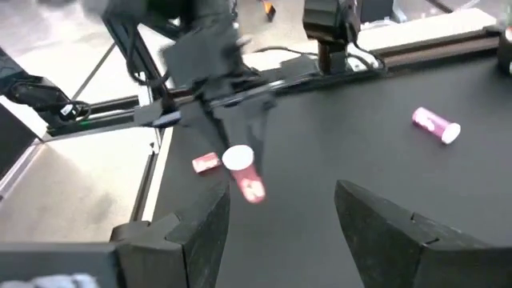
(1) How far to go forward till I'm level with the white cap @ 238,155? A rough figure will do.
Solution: 13 centimetres
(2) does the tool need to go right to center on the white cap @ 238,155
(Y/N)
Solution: N
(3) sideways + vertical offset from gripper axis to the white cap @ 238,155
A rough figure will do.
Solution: 3 centimetres to the left; 4 centimetres down
